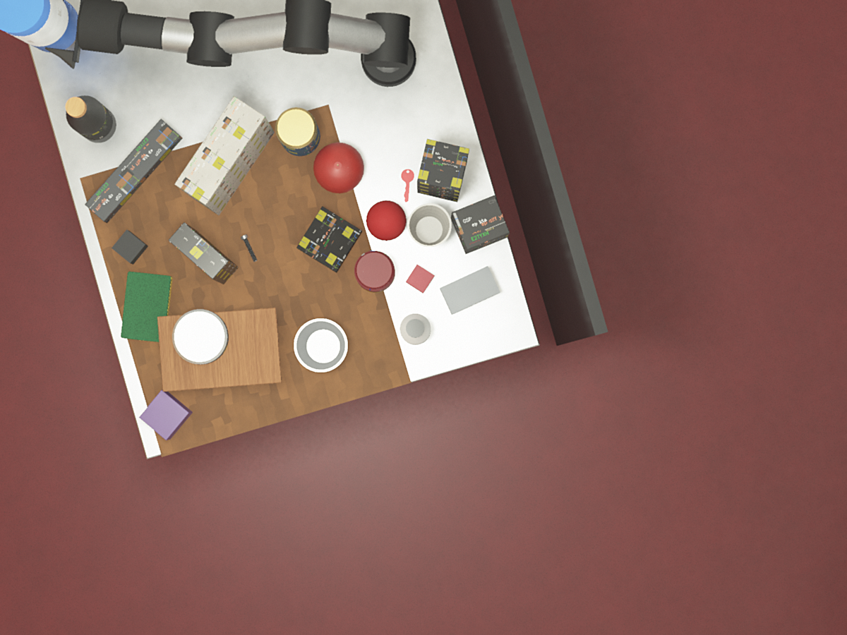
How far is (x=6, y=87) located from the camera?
420.0cm

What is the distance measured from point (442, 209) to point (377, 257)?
0.128 meters

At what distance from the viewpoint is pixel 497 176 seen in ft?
13.761

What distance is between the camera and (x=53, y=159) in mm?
4196

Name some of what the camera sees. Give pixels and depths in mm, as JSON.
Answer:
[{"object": "can", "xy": [298, 131], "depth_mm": 3378}]

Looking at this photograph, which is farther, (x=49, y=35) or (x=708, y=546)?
(x=708, y=546)

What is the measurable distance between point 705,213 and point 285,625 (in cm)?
115.5

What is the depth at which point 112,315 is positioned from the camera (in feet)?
11.458

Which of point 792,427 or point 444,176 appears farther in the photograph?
point 792,427

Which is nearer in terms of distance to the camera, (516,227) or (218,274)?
(218,274)

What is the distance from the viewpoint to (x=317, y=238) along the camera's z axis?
3.464 meters

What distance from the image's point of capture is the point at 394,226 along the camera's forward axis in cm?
343.5

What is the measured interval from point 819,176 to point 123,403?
1.441 metres

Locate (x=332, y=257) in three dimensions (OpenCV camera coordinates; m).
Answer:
(-0.148, -0.098, 3.463)

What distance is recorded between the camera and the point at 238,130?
328.8 centimetres

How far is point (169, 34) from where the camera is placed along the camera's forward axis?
3.255 m

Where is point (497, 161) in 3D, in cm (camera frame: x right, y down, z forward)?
(14.5, -30.7, 419.5)

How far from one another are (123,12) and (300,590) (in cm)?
136.2
